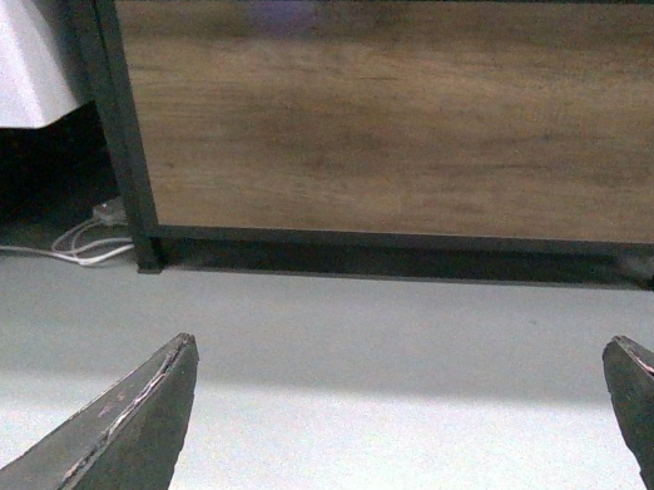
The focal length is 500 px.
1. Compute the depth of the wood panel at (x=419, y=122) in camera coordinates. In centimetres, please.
78.3 centimetres.
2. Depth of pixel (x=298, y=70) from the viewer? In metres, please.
0.765 metres.
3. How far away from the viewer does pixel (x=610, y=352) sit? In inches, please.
3.8 inches.
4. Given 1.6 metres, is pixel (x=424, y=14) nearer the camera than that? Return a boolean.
True
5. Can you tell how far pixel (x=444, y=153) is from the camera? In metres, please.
0.805 metres.
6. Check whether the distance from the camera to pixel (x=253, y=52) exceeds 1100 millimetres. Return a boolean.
False
